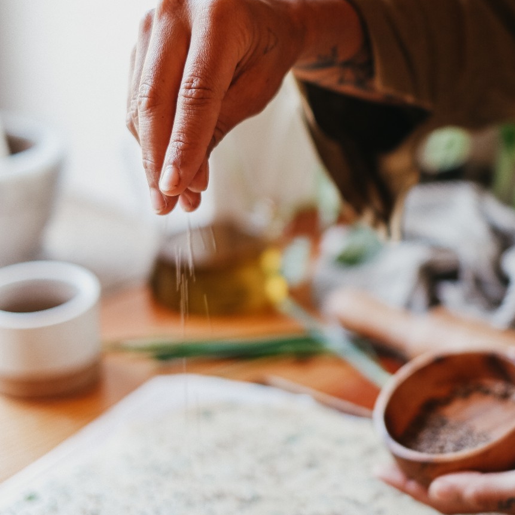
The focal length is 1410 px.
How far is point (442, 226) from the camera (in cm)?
122.3
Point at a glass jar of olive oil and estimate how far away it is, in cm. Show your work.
Position in the image: (219, 271)
Edge pixels: (153, 270), (281, 274)
Size in the image = √((281 − 153)² + (274 − 270)²) = 128 px
Physical size ≈ 10.4 cm
Distance from the camera = focal length × physical size / size in the image = 1410 × 10.4 / 128 = 114.6 cm
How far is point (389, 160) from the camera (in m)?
1.020
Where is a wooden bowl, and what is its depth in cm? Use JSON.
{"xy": [460, 414], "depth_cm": 91.6}
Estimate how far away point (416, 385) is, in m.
0.920
